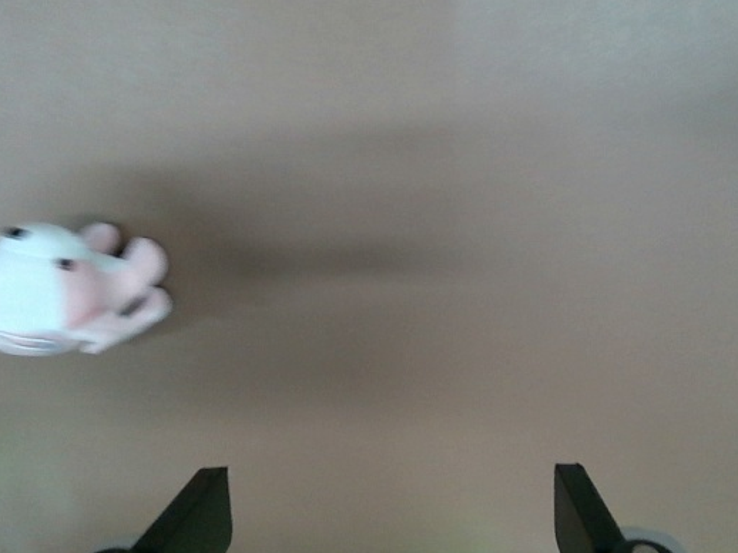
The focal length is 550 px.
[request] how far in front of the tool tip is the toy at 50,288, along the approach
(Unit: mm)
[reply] 290 mm.
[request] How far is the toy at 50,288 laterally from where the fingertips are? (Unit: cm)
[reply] Left: 29.7 cm.
